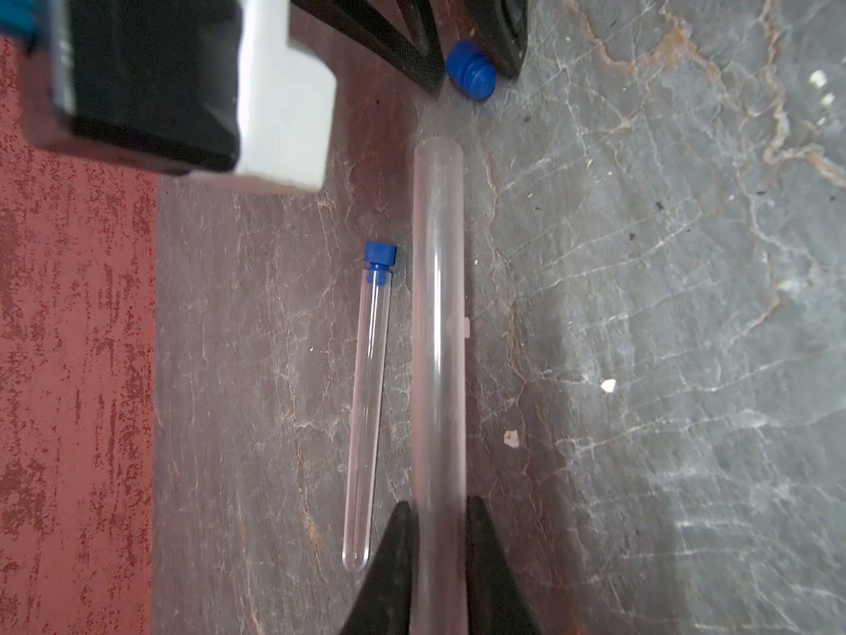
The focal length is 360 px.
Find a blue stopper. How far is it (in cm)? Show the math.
Position in the image: (468, 67)
Edge pixels: (452, 48), (490, 95)
Size in pixels = √((490 - 452)² + (95 - 48)²) = 60 px
Physical size ≈ 2.5 cm
Distance = focal length × physical size / size in pixels = 360 × 2.5 / 60 = 15.0 cm
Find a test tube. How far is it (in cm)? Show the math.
Position in the image: (380, 254)
Edge pixels: (351, 571), (380, 242)
Size in pixels = √((380 - 351)² + (571 - 242)²) = 330 px
Physical size ≈ 16.6 cm
Distance = focal length × physical size / size in pixels = 360 × 16.6 / 330 = 18.1 cm
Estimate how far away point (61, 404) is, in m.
0.40
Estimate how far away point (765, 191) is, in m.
0.10
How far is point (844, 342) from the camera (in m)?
0.09
